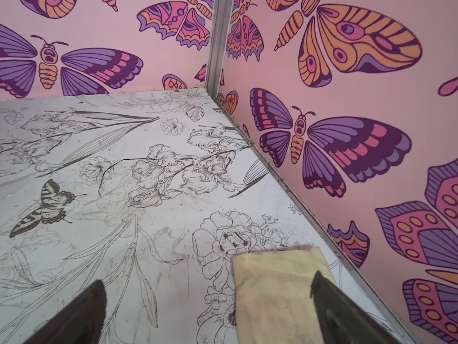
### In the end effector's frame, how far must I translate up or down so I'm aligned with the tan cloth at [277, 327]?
down: 6.0 in

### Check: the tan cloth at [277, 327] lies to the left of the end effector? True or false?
false

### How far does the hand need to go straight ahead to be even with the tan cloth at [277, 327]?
approx. 2.8 in

